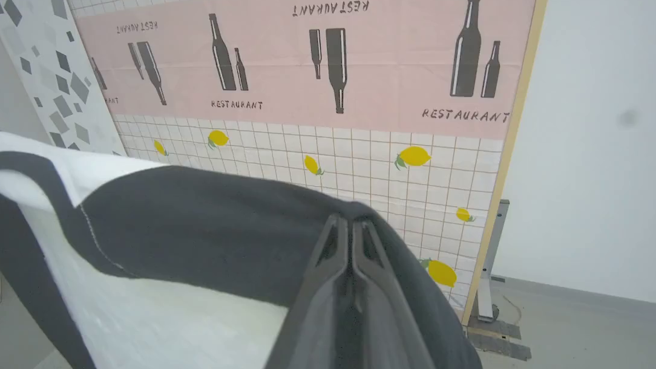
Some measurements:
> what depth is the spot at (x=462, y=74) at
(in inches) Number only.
23.6
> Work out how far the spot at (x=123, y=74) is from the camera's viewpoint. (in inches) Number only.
38.2
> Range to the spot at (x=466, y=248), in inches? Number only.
30.3
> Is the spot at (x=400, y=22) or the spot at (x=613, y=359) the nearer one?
spot at (x=400, y=22)
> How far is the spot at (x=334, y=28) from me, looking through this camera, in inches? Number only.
25.9
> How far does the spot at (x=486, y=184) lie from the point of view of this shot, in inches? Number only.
26.6
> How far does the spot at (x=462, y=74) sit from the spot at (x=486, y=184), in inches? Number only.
10.0
